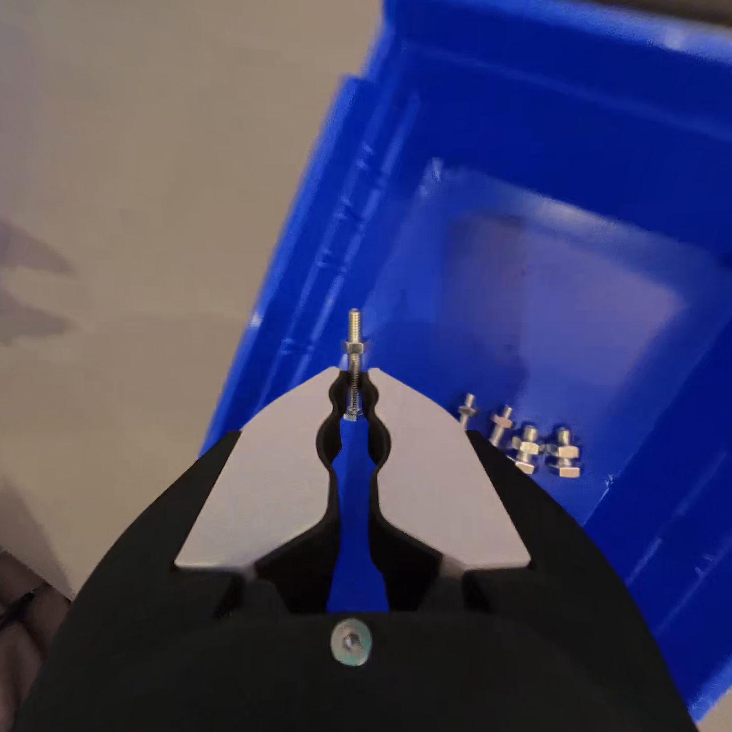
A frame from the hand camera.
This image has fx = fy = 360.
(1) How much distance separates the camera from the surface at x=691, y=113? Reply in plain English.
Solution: Approximately 13.4 centimeters.
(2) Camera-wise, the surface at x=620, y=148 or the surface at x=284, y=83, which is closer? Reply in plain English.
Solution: the surface at x=620, y=148
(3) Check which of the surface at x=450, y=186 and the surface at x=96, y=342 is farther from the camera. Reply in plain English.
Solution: The surface at x=96, y=342 is the farther one.
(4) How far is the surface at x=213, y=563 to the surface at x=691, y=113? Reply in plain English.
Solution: roughly 19.9 centimeters
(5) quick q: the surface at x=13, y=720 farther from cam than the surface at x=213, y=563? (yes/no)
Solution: Yes.
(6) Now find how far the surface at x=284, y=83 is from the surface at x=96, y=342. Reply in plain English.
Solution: approx 25.6 centimeters
